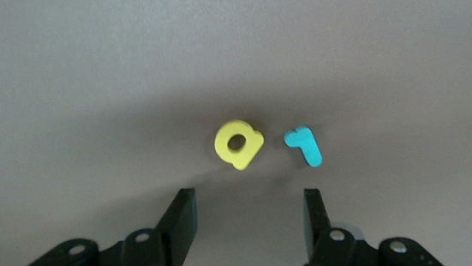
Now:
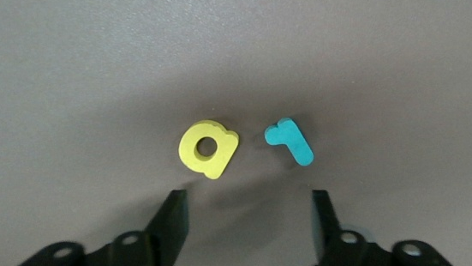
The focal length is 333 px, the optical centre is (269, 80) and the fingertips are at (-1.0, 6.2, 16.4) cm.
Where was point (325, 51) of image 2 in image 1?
[339, 74]
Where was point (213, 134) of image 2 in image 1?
[244, 132]
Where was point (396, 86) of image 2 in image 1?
[395, 107]
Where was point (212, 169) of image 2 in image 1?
[240, 161]
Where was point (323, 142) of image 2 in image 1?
[331, 149]
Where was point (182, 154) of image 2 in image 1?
[217, 146]
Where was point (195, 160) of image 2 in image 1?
[227, 152]
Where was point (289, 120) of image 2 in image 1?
[306, 128]
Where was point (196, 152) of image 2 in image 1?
[229, 146]
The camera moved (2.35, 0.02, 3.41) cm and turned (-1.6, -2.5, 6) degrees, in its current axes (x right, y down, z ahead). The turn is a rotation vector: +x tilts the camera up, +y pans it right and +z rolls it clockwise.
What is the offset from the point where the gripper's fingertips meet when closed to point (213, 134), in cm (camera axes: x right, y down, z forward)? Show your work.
Same point in image 1: (244, 132)
Lens distortion: small
Without the rotation = (244, 132) rotated by (1.6, 2.5, -6) degrees = (264, 124)
Disparity in x = 264 − 213 = 51 px
Pixels from centre = 264 − 269 = -5 px
Depth = (focal length × move right − pixels from centre × move ahead) ÷ disparity = (333 × 2.35 − (-5) × 3.41) ÷ 51 = (782.55 − (-17.05)) ÷ 51 = 799.6 ÷ 51 = 15.7 cm
Right of the camera = (x − centre x) × depth ÷ focal length = (213 − 269) × 15.7 ÷ 333 = -2.6 cm
Down from the camera = (y − centre y) × depth ÷ focal length = (134 − 80) × 15.7 ÷ 333 = 2.5 cm
From the fingertips = (right, down, depth) − fingertips = (-2.6, 2.5, 15.7) − (-1.0, 6.2, 16.4) = (-1.6, -3.7, -0.7) cm
Would the fingertips close on that exact spot? no
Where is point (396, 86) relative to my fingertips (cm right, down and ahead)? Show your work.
Same point in image 1: (395, 107)
Lens distortion: small
Without the rotation = (395, 107) rotated by (1.6, 2.5, -6) degrees = (413, 84)
Disparity in x = 413 − 396 = 17 px
Pixels from centre = 413 − 269 = 144 px
Depth = (focal length × move right − pixels from centre × move ahead) ÷ disparity = (333 × 2.35 − 144 × 3.41) ÷ 17 = (782.55 − 491.04) ÷ 17 = 291.51 ÷ 17 = 17.1 cm
Right of the camera = (x − centre x) × depth ÷ focal length = (396 − 269) × 17.1 ÷ 333 = 6.5 cm
Down from the camera = (y − centre y) × depth ÷ focal length = (86 − 80) × 17.1 ÷ 333 = 0.3 cm
From the fingertips = (right, down, depth) − fingertips = (6.5, 0.3, 17.1) − (-1.0, 6.2, 16.4) = (7.5, -5.9, 0.7) cm
Would the fingertips close on that exact spot? no
